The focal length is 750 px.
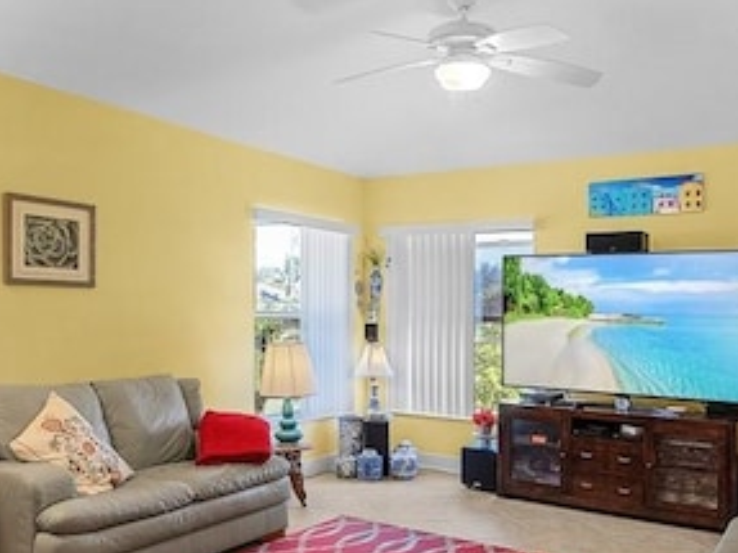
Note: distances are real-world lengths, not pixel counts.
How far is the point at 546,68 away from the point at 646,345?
2.49m

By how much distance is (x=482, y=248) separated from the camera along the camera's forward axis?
616 centimetres

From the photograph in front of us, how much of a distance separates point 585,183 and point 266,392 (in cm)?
278

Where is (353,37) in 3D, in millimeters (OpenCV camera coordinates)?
(-89, -1238, 3960)

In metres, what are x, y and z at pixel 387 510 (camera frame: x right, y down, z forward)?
(0.11, 1.56, 4.94)

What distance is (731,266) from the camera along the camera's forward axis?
15.7 ft

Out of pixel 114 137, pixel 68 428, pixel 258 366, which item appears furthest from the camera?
pixel 258 366

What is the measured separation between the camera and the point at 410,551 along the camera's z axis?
4.06 meters

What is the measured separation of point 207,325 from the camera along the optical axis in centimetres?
508

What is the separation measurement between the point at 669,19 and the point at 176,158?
2.99 meters

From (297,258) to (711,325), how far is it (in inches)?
119

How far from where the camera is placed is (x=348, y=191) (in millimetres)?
6441

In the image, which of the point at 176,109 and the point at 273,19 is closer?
the point at 273,19

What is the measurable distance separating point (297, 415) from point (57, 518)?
2.90 m

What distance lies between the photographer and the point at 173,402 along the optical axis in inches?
171

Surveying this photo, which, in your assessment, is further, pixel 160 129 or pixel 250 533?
pixel 160 129

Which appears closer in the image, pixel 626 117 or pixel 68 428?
pixel 68 428

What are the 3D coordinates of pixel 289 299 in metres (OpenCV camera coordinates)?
(-0.64, 0.19, 5.93)

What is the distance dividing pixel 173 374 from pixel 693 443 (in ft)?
10.9

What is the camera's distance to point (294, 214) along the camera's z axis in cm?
580

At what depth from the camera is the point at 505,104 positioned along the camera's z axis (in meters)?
5.03

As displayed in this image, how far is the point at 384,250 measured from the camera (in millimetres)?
6504

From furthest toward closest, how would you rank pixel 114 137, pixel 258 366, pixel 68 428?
pixel 258 366 > pixel 114 137 > pixel 68 428
